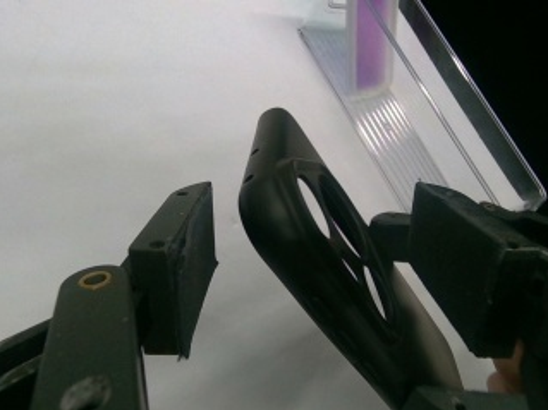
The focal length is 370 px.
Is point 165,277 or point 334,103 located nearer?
point 165,277

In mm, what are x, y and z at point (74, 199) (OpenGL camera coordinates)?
(-102, 3, -191)

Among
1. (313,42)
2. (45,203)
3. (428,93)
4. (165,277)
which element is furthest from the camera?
(428,93)

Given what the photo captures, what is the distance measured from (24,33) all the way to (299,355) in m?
0.247

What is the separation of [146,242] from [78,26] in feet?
0.736

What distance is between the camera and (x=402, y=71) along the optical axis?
0.434 meters

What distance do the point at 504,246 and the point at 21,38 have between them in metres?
0.256

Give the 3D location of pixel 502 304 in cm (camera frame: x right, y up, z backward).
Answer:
(4.8, -2.1, -7.7)

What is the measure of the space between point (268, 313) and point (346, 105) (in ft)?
0.707

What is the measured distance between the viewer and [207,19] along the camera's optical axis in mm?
300

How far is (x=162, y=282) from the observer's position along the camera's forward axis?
72mm

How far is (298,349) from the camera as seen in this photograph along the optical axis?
0.222m

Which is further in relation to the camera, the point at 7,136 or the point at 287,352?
the point at 287,352

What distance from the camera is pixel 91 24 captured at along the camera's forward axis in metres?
0.240

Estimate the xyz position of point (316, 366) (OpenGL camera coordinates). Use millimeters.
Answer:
(26, -97, -223)

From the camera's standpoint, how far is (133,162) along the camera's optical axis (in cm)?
21.6

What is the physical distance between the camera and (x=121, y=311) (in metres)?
0.062

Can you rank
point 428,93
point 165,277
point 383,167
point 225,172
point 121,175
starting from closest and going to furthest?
point 165,277 < point 121,175 < point 225,172 < point 383,167 < point 428,93

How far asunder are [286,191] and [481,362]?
30.2 cm

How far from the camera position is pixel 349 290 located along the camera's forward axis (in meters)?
0.094

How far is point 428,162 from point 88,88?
12.39 inches

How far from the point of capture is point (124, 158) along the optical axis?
8.42 inches

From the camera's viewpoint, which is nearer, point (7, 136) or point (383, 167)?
point (7, 136)
